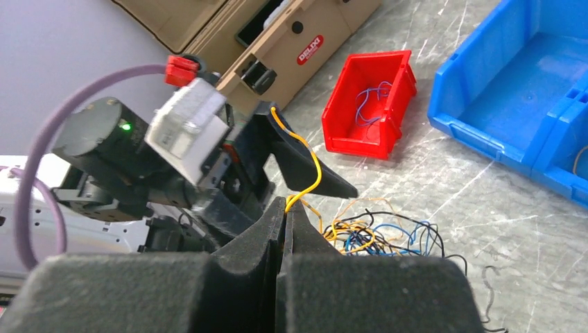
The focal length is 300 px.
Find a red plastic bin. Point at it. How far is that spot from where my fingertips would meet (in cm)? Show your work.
Where the fingertips would meet: pixel (287, 203), depth ≈ 14.9 cm
Red plastic bin: pixel (370, 69), depth ≈ 56.0 cm
Ahead = object depth − fingertip depth = 56.0 − 14.9 = 41.1 cm
Right of the fingertips ≈ 13.9 cm
Down from the fingertips ≈ -19.8 cm
Distance = √(ahead² + right² + down²) = √(41.1² + 13.9² + (-19.8)²) = 47.7 cm
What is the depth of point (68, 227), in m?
0.448
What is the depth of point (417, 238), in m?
0.433
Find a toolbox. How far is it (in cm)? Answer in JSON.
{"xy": [266, 59], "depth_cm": 59.9}
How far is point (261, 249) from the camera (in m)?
0.080
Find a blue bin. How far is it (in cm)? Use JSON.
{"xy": [511, 86], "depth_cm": 45.2}
